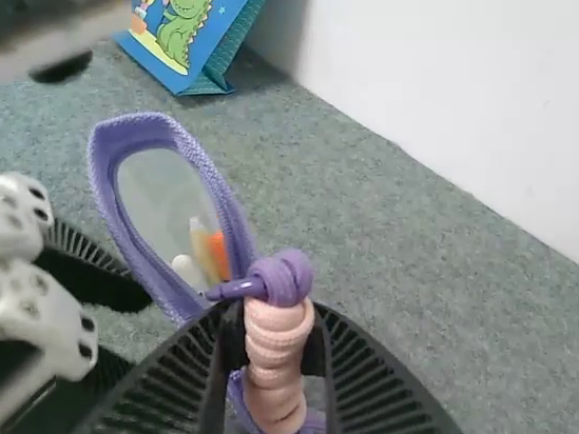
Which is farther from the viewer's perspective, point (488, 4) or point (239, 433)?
point (488, 4)

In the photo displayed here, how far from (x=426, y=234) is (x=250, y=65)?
33.9 centimetres

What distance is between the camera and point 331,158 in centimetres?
51.9

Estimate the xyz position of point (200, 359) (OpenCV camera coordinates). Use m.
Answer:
(-0.019, 0.031, 0.103)

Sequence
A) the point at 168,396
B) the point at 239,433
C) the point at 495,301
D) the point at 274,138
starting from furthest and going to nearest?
the point at 274,138, the point at 495,301, the point at 239,433, the point at 168,396

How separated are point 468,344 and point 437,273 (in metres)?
0.071

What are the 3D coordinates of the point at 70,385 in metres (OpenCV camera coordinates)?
(-0.055, 0.043, 0.123)

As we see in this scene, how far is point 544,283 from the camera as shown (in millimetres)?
426

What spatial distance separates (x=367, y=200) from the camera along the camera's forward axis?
47.8 cm

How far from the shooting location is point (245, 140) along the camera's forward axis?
52.0cm

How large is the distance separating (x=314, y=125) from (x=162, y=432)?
50.3 cm

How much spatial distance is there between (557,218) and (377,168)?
184mm

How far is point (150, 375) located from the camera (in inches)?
3.60

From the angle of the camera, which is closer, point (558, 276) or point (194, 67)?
point (558, 276)

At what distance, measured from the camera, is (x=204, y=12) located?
1.798 feet

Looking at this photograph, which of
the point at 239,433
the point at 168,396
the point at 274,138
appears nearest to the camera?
the point at 168,396

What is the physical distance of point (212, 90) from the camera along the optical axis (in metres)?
0.572

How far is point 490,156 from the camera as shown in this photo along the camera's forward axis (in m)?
0.478

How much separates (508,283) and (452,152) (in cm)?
15.9

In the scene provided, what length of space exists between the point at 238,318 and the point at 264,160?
0.394 m

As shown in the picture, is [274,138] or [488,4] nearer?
[488,4]

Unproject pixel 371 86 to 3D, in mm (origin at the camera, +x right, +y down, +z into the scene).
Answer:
(96, -152, 552)

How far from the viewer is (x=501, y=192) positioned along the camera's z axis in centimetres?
48.6
